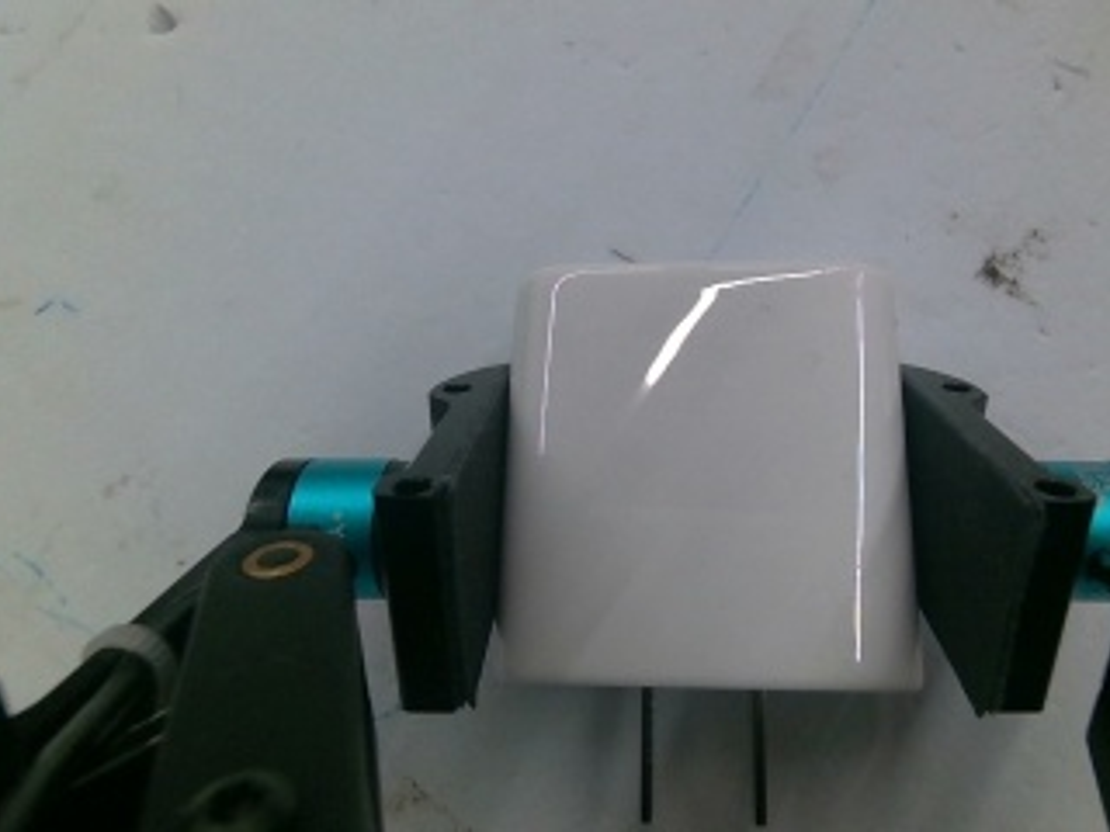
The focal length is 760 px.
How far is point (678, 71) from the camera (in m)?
0.131
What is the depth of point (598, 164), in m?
0.127
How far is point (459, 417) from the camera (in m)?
0.081
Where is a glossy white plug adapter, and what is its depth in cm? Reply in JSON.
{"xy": [709, 535], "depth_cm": 7.6}
